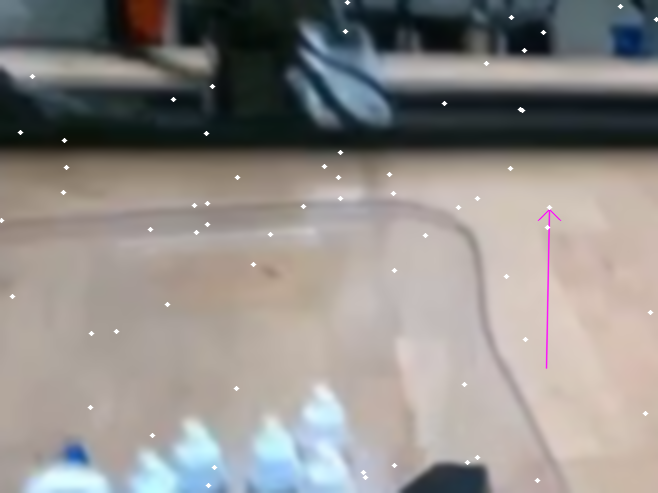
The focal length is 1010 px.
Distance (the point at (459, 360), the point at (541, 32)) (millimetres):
1959
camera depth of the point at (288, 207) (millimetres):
589
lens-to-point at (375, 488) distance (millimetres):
384
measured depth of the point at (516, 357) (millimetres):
458
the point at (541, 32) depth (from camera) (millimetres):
2291
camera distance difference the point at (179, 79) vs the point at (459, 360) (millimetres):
254
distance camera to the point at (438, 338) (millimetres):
472
